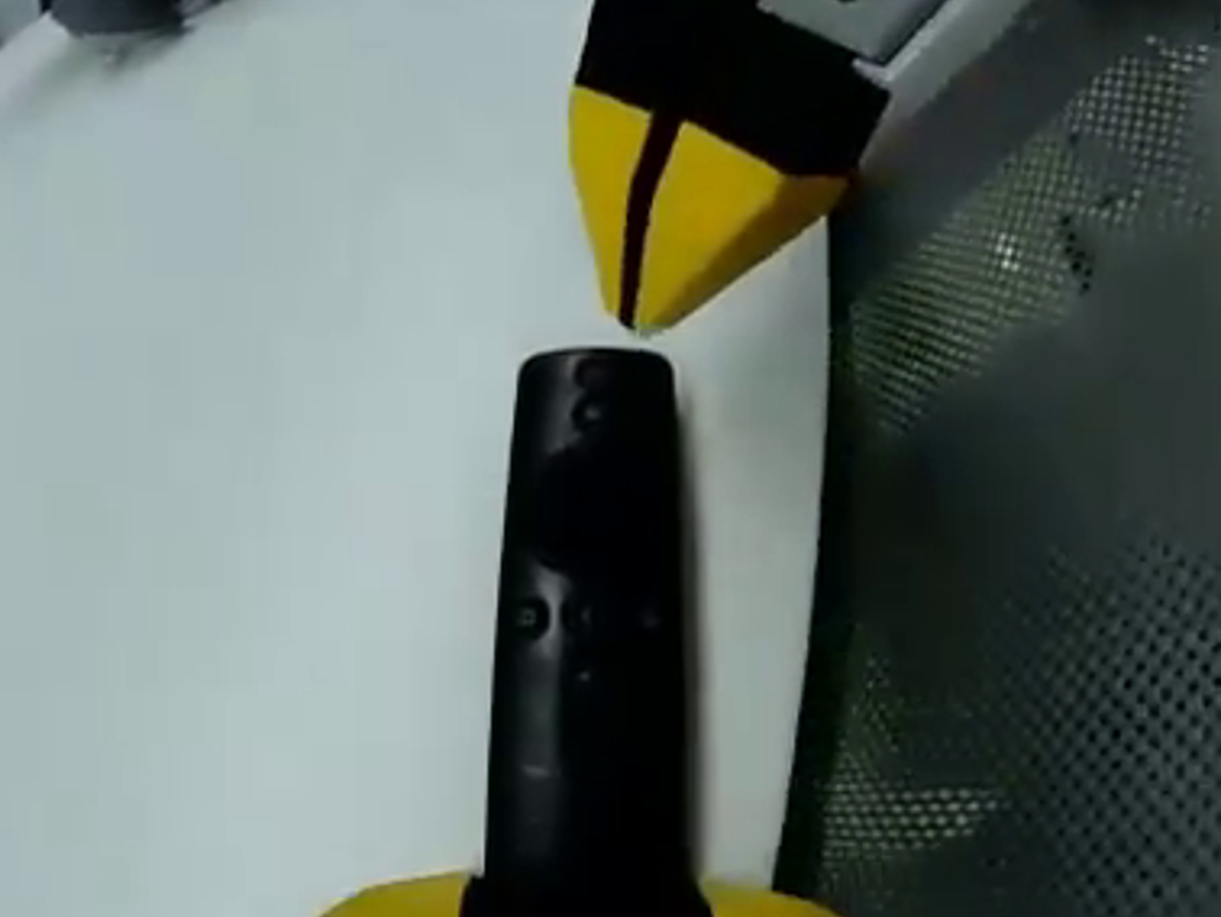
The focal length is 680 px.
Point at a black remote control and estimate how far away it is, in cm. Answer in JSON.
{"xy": [586, 905], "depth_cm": 10.1}
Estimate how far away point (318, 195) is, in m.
0.21
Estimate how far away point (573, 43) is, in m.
0.26
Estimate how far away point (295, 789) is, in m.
0.13
